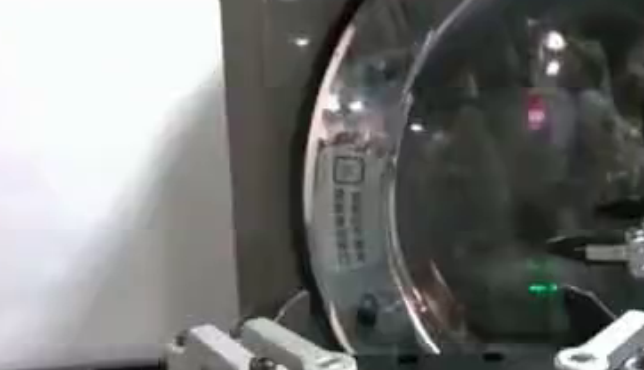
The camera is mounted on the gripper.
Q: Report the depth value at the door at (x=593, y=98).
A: That's 542 mm.
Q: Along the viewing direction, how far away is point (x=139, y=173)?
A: I'd say 1459 mm.
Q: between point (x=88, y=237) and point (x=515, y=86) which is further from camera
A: The farther one is point (x=88, y=237).
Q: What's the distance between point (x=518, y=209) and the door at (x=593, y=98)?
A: 132 mm or so.
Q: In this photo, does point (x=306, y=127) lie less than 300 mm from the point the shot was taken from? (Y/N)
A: N
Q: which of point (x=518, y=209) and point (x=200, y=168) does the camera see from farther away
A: I think point (x=200, y=168).
